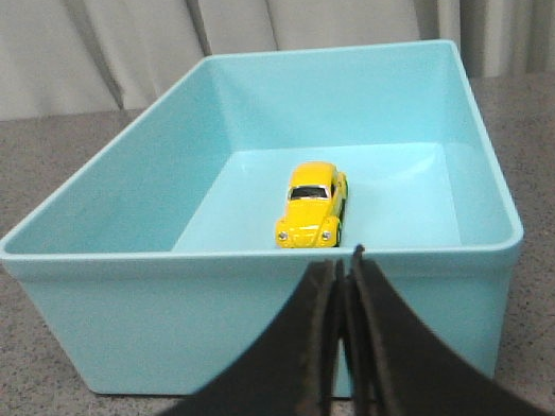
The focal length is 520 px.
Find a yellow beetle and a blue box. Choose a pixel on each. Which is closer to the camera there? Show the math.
Yellow beetle: pixel (319, 189), depth ≈ 39.1 cm
Blue box: pixel (150, 263), depth ≈ 22.6 cm
Depths: 22.6 < 39.1
Answer: blue box
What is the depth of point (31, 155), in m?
0.61
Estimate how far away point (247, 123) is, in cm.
53.1
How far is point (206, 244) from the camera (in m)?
0.40
